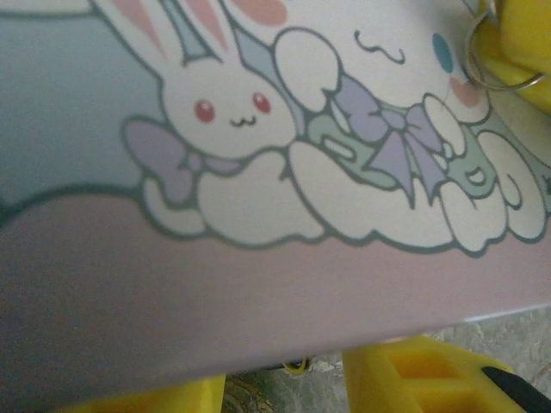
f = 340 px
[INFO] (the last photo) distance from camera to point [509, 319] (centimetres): 18
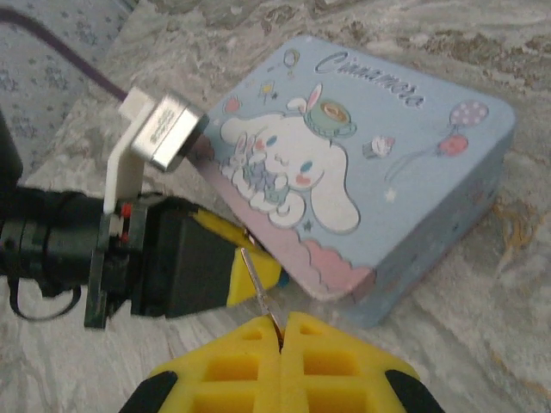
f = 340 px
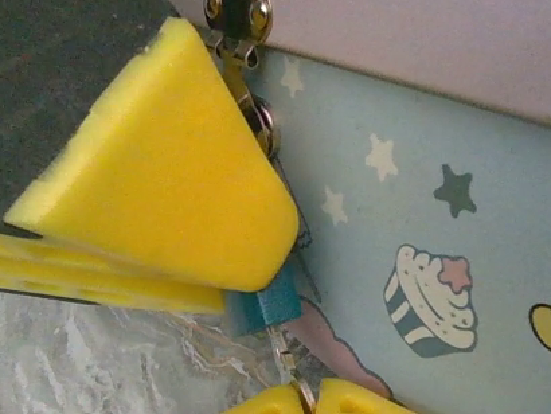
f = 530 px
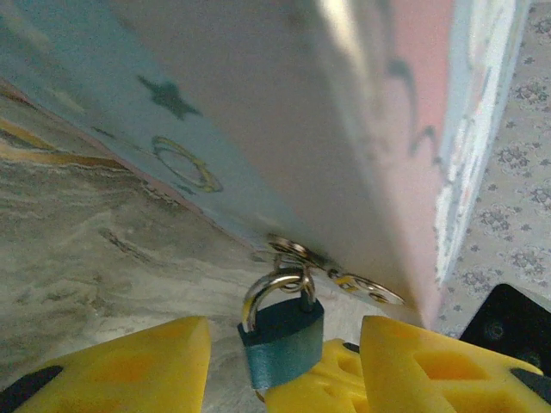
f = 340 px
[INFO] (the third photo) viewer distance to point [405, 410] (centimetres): 8
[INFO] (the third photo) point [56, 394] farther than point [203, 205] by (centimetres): 13
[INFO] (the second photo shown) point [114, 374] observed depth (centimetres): 31
